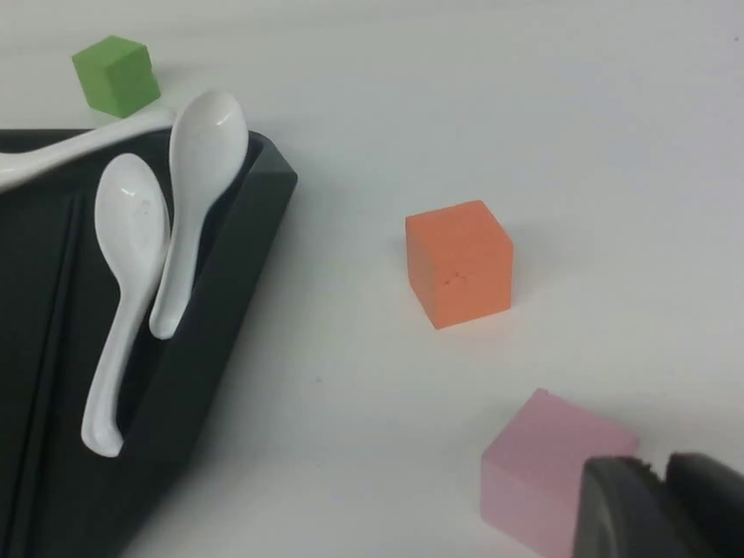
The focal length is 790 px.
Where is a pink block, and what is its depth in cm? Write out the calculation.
Position in the image: (542, 448)
Opposite edges: (513, 536), (583, 409)
Size in the image = √((583 − 513)² + (536 − 409)²) = 145 px
Physical size ≈ 4.5 cm
Depth = focal length × physical size ÷ size in the image = 790 × 4.5 ÷ 145 = 24.5 cm
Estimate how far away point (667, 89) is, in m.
0.434
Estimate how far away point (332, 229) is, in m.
0.379
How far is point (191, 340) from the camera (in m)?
0.292
